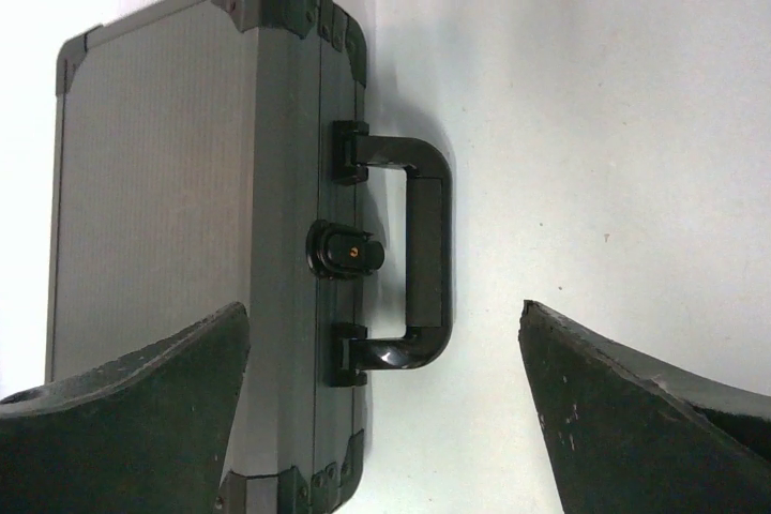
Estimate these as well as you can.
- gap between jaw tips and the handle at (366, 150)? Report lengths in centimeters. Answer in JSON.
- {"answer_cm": 14.4}
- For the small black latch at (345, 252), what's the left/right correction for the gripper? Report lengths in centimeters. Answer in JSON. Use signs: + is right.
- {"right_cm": -2.2}
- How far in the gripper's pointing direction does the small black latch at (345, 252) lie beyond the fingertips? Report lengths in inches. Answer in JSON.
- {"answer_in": 3.4}
